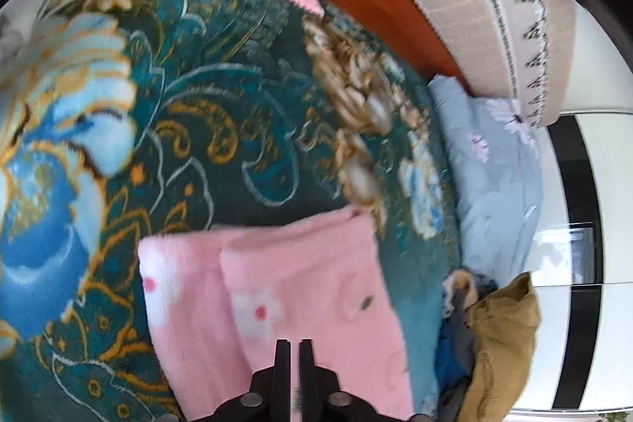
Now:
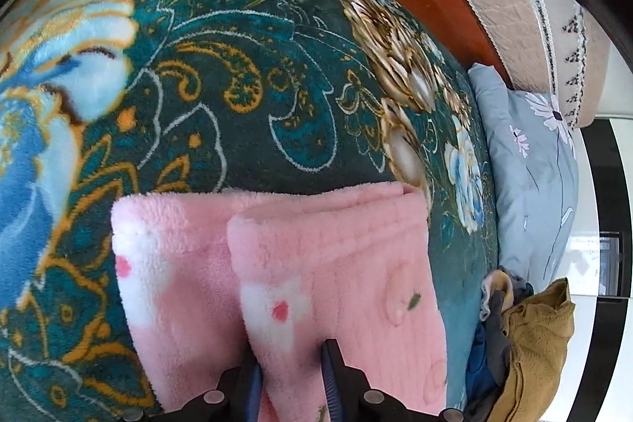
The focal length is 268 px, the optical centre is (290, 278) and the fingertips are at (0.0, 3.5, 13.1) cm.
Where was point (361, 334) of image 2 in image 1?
[323, 330]
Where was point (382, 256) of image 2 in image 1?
[334, 269]
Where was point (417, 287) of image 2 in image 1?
[368, 292]
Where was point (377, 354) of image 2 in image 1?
[337, 346]
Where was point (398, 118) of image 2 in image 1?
[354, 145]
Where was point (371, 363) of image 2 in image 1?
[331, 354]
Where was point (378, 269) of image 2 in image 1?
[332, 279]
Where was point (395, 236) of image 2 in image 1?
[343, 253]
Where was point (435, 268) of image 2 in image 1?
[390, 274]
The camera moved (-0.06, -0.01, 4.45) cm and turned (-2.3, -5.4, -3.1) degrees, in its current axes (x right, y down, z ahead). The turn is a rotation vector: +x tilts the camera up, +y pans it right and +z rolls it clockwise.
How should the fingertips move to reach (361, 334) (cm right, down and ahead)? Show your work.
Match in image 1: (323, 330)
Lens distortion: too large to triangulate
Depth by eye: about 14.2 cm
Right of the camera: about 3.9 cm
Down from the camera: about 3.1 cm
Offset = (right, down, depth) - fingertips = (3.9, 3.1, 14.2) - (0.0, 3.5, 13.1) = (3.9, -0.4, 1.1) cm
Between the fingers? maybe
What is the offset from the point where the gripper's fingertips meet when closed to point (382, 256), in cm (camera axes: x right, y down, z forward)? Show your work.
Match in image 1: (334, 269)
Lens distortion: too large to triangulate
Depth by eye: about 14.9 cm
Right of the camera: about 5.4 cm
Down from the camera: about -1.3 cm
Offset = (right, down, depth) - fingertips = (5.4, -1.3, 14.9) - (0.0, 3.5, 13.1) = (5.4, -4.8, 1.8) cm
Between the fingers? no
